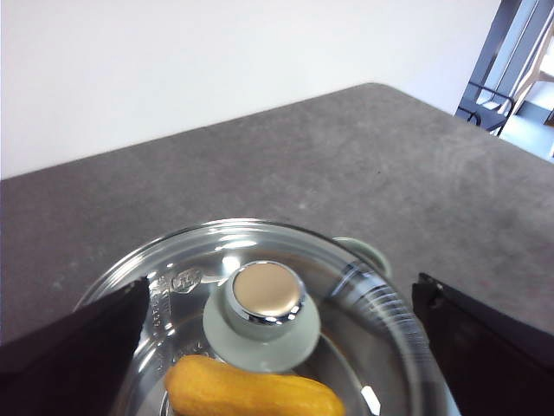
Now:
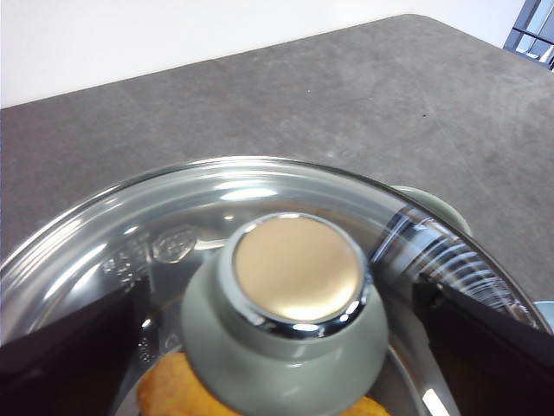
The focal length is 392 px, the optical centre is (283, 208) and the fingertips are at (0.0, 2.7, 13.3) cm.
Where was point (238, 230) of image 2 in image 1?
[235, 271]
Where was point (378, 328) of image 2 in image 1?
[312, 323]
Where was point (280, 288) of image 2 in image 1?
[258, 300]
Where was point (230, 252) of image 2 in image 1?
[231, 283]
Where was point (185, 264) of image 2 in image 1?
[196, 294]
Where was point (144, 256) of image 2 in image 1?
[167, 288]
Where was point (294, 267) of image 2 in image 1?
[265, 290]
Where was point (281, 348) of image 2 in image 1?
[259, 332]
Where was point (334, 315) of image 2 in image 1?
[285, 313]
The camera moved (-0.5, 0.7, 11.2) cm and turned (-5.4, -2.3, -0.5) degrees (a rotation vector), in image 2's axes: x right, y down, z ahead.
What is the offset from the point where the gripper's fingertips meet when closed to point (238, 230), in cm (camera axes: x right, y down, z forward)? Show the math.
Match in image 1: (235, 271)
Lens distortion: small
With the camera's turn undone = (235, 271) rotated by (5.4, 2.3, 0.5) degrees = (251, 233)
Parallax in x = 251 - 238 = 13 px
Pixels from centre = 251 - 283 = -32 px
Depth = (focal length * move right - pixels from centre * move ahead) / parallax = (392 * (-0.5) - (-32) * 11.2) / 13 = (-196 - (-358.4)) / 13 = 162.4 / 13 = 12.5 cm
Right of the camera = (x - centre x) * depth / focal length = (238 - 283) * 12.5 / 392 = -1.4 cm
Down from the camera = (y - centre y) * depth / focal length = (230 - 208) * 12.5 / 392 = 0.7 cm
Offset = (right, down, depth) - fingertips = (-1.4, 0.7, 12.5) - (0.0, 2.7, 13.3) = (-1.4, -2.0, -0.8) cm
Between the fingers? no
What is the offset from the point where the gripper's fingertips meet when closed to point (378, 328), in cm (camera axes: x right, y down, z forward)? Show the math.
Match in image 1: (312, 323)
Lens distortion: small
With the camera's turn undone = (312, 323) rotated by (5.4, 2.3, 0.5) degrees = (326, 284)
Parallax in x = 326 - 378 = -52 px
Pixels from centre = 326 - 283 = 43 px
Depth = (focal length * move right - pixels from centre * move ahead) / parallax = (392 * (-0.5) - 43 * 11.2) / (-52) = (-196 - 481.6) / (-52) = -677.6 / (-52) = 13.0 cm
Right of the camera = (x - centre x) * depth / focal length = (378 - 283) * 13.0 / 392 = 3.2 cm
Down from the camera = (y - centre y) * depth / focal length = (328 - 208) * 13.0 / 392 = 4.0 cm
Offset = (right, down, depth) - fingertips = (3.2, 4.0, 13.0) - (0.0, 2.7, 13.3) = (3.2, 1.3, -0.3) cm
Between the fingers? maybe
